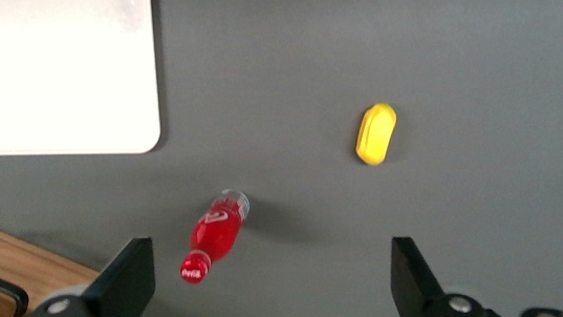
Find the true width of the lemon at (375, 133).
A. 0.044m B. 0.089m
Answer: A.
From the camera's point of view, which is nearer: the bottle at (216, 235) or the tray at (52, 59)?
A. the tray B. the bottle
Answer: B.
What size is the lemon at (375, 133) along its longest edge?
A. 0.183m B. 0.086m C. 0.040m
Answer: B.
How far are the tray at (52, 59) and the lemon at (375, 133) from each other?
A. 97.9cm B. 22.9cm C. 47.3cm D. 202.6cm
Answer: C.
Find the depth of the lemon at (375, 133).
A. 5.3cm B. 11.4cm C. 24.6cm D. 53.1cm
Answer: D.
